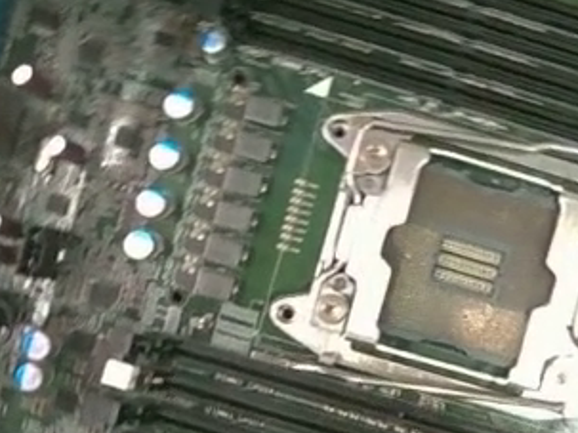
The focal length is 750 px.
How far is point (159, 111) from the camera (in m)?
0.217
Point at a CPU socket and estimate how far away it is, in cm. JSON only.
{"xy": [474, 247], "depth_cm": 21.8}
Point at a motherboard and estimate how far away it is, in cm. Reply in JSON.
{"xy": [372, 222], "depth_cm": 21.2}
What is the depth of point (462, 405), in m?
0.221
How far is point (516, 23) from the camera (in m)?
0.215
